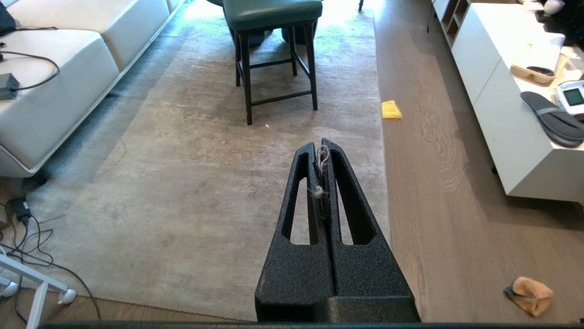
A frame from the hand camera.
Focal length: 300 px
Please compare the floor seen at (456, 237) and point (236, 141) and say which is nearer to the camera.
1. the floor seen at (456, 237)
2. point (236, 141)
1
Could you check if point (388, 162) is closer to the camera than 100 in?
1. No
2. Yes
2
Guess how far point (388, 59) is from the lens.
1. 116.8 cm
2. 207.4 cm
2
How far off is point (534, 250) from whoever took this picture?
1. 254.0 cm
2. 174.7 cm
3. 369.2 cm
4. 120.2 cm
4
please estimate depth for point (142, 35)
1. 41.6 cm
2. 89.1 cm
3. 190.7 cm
3
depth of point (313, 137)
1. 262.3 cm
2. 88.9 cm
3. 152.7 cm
3
